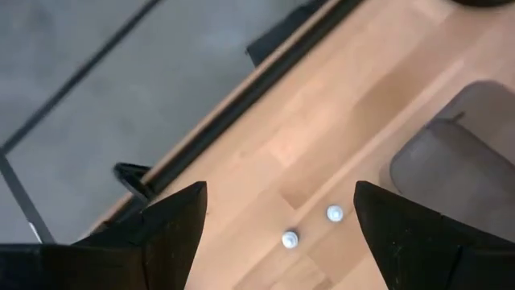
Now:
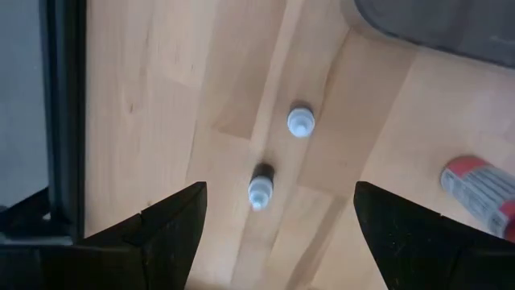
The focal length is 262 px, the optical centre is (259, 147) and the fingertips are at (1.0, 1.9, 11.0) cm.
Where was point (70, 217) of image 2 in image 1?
[155, 189]
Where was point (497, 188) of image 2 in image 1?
out of view
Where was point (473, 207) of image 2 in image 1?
out of view
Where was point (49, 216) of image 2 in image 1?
[143, 182]
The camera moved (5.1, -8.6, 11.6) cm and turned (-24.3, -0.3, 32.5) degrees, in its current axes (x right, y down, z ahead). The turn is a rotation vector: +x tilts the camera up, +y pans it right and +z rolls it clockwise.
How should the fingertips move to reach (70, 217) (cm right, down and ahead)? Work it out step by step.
Match in image 1: (155, 189)
Lens distortion: small
With the camera's turn undone = (155, 189) rotated by (24.3, 0.3, -32.5) degrees = (166, 131)
Shift in x = 166 − 70 = 96 px
Pixels from centre = 166 − 259 = -93 px
Depth = (focal length × move right − pixels from centre × move ahead) ÷ shift = (262 × 5.1 − (-93) × 11.6) ÷ 96 = (1336.2 − (-1078.8)) ÷ 96 = 2415 ÷ 96 = 25.2 cm
Right of the camera ≈ -18.5 cm
Down from the camera ≈ 6.8 cm
Offset = (right, down, depth) − fingertips = (-18.5, 6.8, 25.2) − (1.0, 1.9, 11.0) = (-19.5, 4.9, 14.2) cm
Would closing now pinch that exact spot? no
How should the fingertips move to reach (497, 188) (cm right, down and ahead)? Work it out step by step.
Match in image 1: out of view, so can't triangulate
Depth by eye ≈ 15.8 cm
Right of the camera ≈ 14.6 cm
Down from the camera ≈ 2.5 cm
Offset = (right, down, depth) − fingertips = (14.6, 2.5, 15.8) − (1.0, 1.9, 11.0) = (13.6, 0.6, 4.8) cm
Would closing now pinch that exact spot? no
